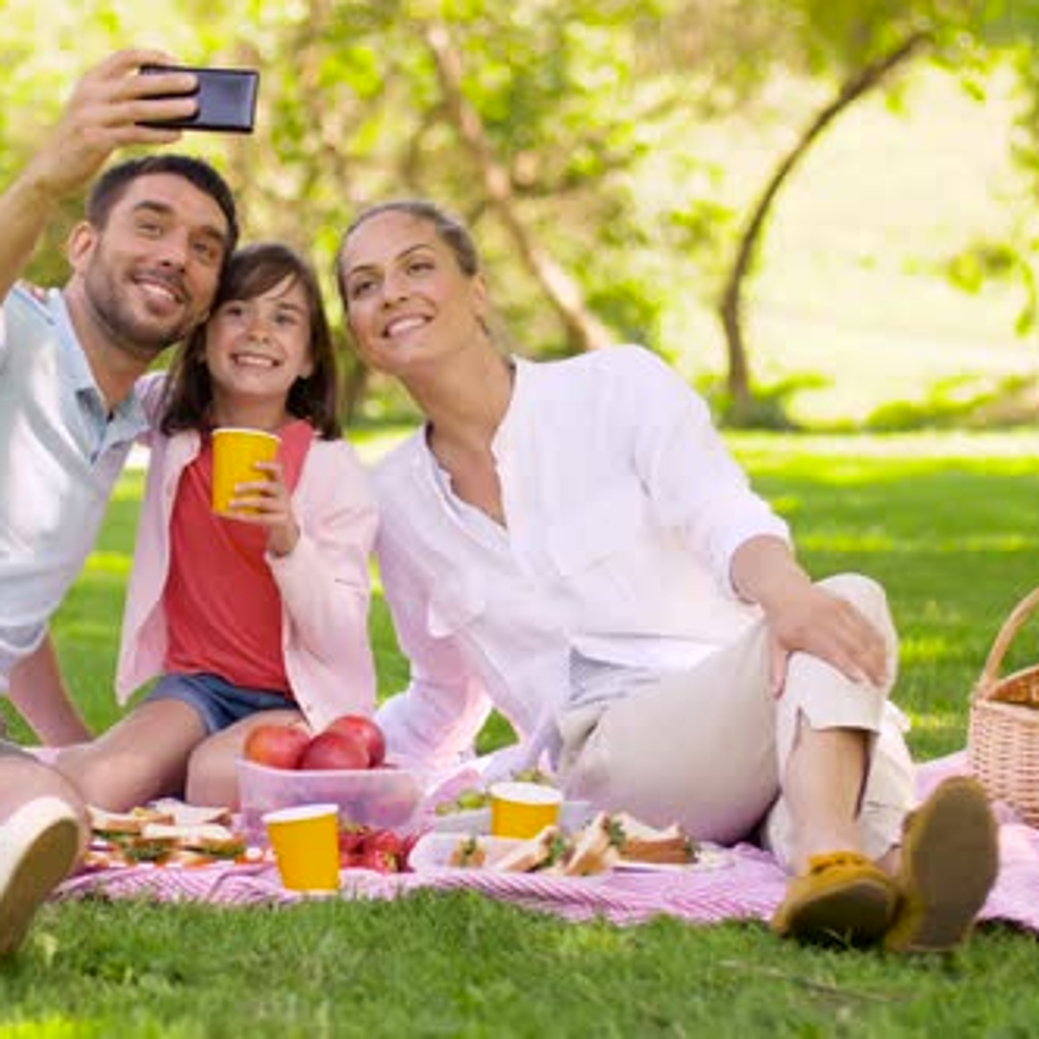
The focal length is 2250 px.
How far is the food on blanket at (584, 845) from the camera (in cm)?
397.3
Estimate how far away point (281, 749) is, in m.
4.56
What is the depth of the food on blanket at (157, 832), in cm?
428.9
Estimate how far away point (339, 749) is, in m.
4.54
